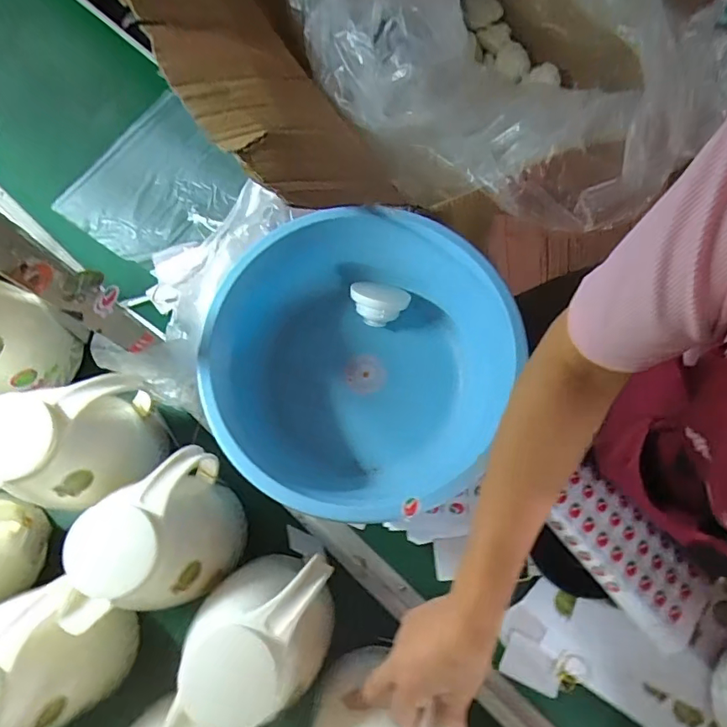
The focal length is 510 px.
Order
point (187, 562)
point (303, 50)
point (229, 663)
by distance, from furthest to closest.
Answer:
1. point (303, 50)
2. point (187, 562)
3. point (229, 663)

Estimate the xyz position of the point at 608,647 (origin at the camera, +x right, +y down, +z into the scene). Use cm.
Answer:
(29.4, 34.1, 61.0)

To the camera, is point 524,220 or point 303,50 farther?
point 303,50

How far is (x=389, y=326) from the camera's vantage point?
728mm

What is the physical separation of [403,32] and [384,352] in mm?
446

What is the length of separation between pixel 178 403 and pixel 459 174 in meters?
0.520

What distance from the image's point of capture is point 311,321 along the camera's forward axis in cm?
77.2

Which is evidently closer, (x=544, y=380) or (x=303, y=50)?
(x=544, y=380)

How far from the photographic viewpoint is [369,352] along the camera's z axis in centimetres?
72.2

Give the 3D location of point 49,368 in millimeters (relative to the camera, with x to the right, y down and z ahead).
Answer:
(-425, 6, 687)

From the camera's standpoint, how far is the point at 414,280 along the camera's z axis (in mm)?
711

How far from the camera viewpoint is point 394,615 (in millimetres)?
633

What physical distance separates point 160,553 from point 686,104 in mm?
863

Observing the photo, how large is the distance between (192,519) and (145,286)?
37.6 centimetres

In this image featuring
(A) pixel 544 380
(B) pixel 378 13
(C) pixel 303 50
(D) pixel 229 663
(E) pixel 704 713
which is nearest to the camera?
(A) pixel 544 380

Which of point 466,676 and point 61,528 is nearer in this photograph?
point 466,676

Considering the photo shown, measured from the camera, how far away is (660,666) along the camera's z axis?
60.3cm

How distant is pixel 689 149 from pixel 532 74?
0.478 metres

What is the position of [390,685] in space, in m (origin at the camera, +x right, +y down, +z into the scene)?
(0.024, 0.283, 0.447)

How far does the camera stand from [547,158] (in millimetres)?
725

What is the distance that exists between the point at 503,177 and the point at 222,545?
60.6 centimetres

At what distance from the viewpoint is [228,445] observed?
550 millimetres

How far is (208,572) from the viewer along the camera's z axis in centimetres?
54.1
